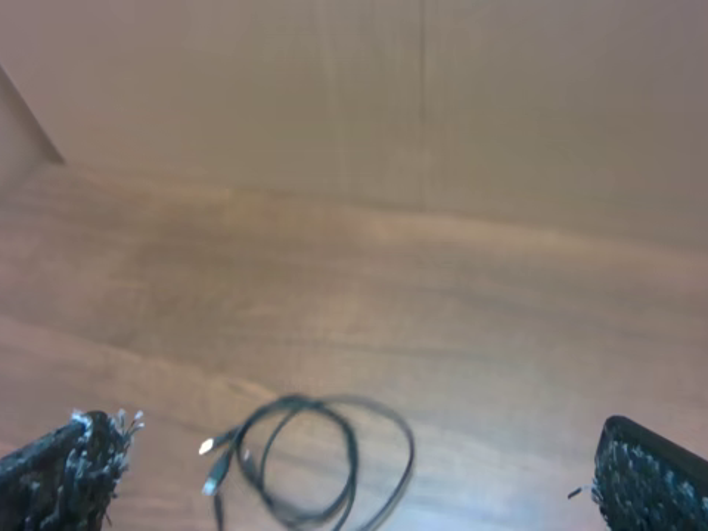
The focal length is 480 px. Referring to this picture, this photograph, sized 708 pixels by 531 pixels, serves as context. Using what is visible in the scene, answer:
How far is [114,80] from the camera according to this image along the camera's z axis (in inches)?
33.45

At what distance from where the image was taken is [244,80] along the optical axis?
755mm

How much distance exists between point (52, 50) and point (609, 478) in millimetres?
1040

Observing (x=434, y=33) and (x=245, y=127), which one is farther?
(x=245, y=127)

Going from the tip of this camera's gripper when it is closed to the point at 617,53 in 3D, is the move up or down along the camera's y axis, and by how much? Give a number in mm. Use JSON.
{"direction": "up", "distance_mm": 284}

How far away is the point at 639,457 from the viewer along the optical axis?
0.079 meters

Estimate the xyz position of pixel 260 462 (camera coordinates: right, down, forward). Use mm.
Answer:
(-113, 239, 583)

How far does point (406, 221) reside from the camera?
818 mm

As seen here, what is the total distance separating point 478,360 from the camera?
630mm

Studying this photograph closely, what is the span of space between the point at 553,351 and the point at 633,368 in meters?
0.096

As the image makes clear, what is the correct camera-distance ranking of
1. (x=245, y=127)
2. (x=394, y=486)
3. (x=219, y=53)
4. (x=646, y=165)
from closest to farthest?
(x=394, y=486) → (x=646, y=165) → (x=219, y=53) → (x=245, y=127)

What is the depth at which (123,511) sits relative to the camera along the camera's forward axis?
1.859 ft

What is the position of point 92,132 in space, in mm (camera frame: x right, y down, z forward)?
(-529, -271, 975)

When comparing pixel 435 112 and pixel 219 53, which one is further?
pixel 219 53

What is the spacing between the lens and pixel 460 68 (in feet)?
2.055

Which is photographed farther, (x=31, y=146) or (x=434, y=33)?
(x=31, y=146)

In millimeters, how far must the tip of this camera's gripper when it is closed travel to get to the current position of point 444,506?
494

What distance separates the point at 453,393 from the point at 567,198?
0.352m

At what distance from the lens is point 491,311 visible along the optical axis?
26.68 inches

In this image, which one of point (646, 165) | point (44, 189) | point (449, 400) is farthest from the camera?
point (44, 189)

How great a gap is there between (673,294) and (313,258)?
53.5 centimetres

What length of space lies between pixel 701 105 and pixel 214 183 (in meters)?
0.805

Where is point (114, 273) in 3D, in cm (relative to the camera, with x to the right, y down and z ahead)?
(-41.1, 1.4, 83.0)

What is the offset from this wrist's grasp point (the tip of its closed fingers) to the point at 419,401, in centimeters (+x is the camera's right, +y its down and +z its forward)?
(8.1, 13.8, 50.9)

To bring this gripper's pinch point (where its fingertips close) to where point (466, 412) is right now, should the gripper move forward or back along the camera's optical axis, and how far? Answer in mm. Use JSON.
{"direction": "forward", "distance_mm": 492}

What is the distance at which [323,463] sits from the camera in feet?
1.872

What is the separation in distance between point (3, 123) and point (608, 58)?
3.702 ft
